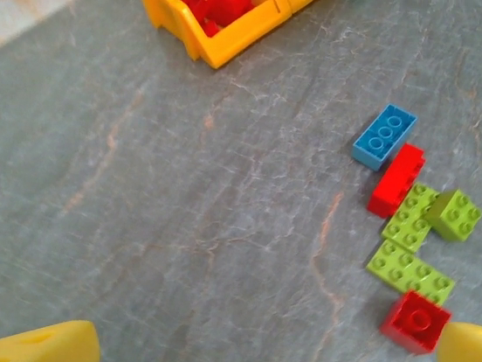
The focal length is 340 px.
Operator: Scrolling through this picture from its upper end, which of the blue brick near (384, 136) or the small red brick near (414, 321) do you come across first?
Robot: the blue brick
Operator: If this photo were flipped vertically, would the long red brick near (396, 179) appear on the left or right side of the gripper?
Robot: right
